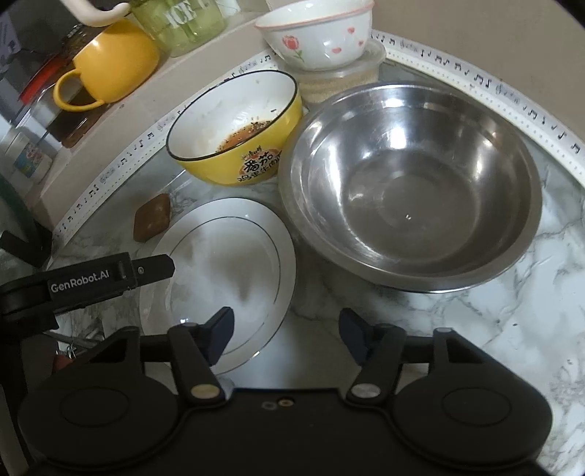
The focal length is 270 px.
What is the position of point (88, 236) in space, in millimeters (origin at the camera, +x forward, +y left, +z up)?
(292, 265, 15)

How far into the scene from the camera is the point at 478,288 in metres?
0.154

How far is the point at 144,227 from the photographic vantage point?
278mm

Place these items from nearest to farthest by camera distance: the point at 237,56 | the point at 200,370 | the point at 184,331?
1. the point at 200,370
2. the point at 184,331
3. the point at 237,56

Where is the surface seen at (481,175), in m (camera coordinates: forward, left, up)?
(0.170, -0.154, 0.057)

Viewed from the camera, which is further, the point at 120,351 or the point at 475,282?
the point at 475,282

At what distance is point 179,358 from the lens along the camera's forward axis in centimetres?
6.8

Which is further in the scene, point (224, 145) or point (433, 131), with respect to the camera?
point (224, 145)

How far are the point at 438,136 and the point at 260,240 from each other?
0.179 meters

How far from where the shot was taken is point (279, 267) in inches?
8.36

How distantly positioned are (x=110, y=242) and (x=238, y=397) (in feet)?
1.113

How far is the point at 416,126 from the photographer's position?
197mm

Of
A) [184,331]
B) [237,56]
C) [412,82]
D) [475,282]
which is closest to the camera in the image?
[184,331]

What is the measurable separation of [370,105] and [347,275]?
14.4 cm

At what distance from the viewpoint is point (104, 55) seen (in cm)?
17.5

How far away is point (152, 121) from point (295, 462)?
0.325 metres

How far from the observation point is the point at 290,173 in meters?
0.188

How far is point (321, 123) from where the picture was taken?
0.676 feet

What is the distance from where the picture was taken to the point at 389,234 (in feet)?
0.639

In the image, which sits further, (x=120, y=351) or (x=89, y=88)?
(x=89, y=88)

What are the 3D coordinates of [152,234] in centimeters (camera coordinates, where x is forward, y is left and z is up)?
(27.9, 15.1, 1.5)

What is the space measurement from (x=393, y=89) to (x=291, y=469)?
0.246m

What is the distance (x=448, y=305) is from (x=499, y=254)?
59 millimetres
